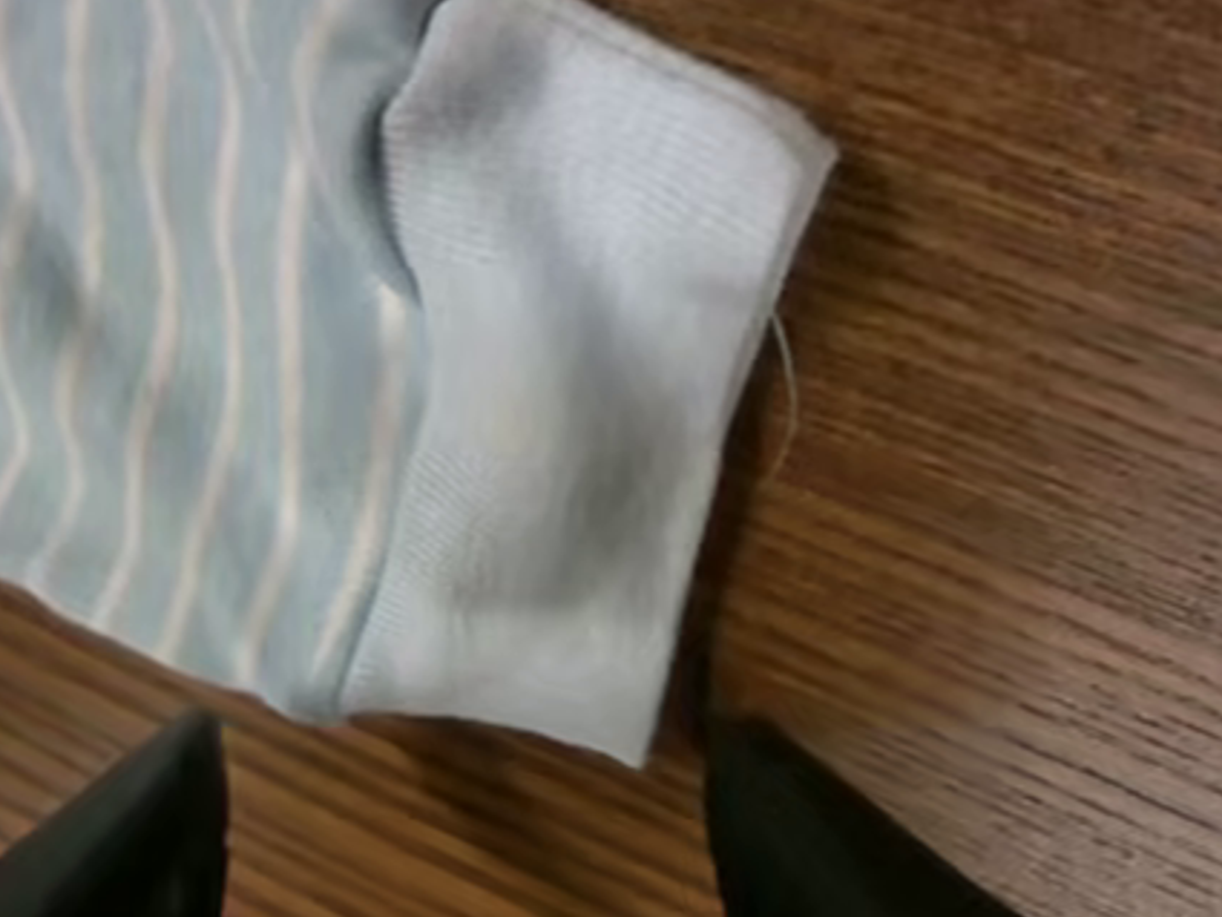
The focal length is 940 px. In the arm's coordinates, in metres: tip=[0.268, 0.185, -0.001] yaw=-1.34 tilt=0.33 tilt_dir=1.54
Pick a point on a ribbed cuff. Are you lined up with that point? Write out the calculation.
Ribbed cuff: at (602, 176)
Spot straight below the gripper: (518, 692)
Error right in the picture ~ 0.007 m
Error up in the picture ~ 0.057 m
Picture right, in the arm's axes = (cos(yaw), sin(yaw)) = (cos(-1.34), sin(-1.34)) = (0.229, -0.973)
Picture up, in the arm's axes = (-sin(yaw), cos(yaw)) = (0.973, 0.229)
Move = error right * picture right + error up * picture up = 0.007 * (0.229, -0.973) + 0.057 * (0.973, 0.229) = (0.057, 0.006) m
New position = tip + move = (0.268, 0.185) + (0.057, 0.006) = (0.325, 0.191) m
Distance to move = sqrt(0.057**2 + 0.006**2) = 0.057 m
Lined up (within 0.02 m)? 0.057 >= 0.02, so no
